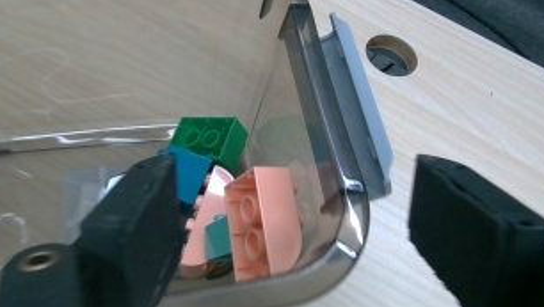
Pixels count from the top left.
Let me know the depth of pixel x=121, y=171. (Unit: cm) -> 26.4cm.
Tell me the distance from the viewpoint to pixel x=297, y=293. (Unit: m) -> 0.124m.
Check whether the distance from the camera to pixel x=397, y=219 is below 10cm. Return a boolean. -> False
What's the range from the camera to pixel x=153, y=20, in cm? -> 20.7cm.
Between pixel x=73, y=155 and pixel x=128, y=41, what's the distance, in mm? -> 97mm.
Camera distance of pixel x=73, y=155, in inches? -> 10.4in.
